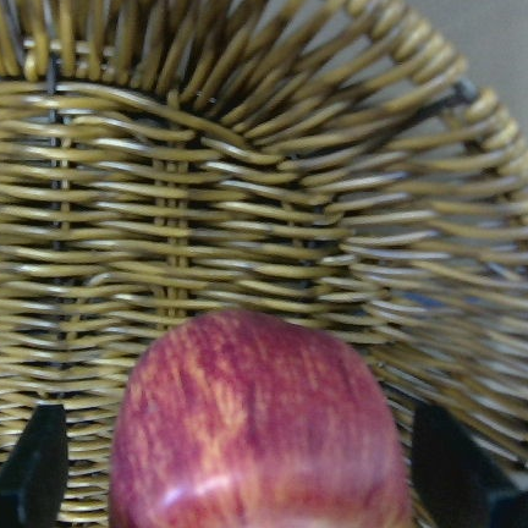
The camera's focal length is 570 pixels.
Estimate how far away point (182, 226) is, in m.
0.178
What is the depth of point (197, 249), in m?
0.180
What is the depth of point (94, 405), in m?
0.194
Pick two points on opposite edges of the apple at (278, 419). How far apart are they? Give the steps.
Actual span ~ 5.6 cm
Edge pixels: (117, 419), (392, 419)
Span in pixels = 392 - 117 = 275 px
